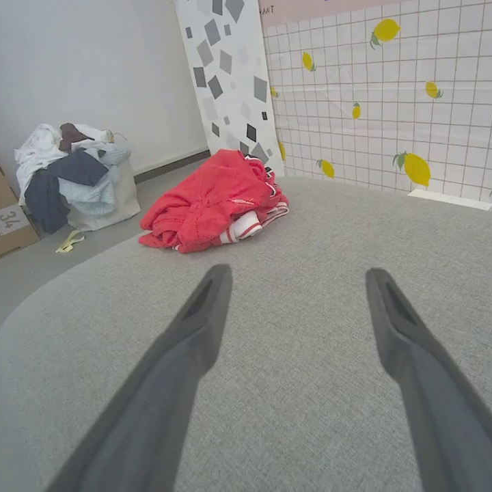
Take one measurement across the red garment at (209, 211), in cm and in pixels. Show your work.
True span ≈ 16.5 cm
Endpoints: (164, 247), (264, 168)
Apparent span = sqrt((264 - 164)^2 + (247 - 168)^2) = 127 px
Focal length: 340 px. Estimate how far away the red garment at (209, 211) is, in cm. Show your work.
Depth = focal length * true span / apparent span = 340 * 16.5 / 127 = 44.2 cm
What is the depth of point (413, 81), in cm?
87.6
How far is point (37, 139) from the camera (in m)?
1.362
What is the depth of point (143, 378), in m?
0.067
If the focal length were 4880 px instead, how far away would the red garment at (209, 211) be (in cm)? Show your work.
Depth = focal length * true span / apparent span = 4880 * 16.5 / 127 = 634.0 cm
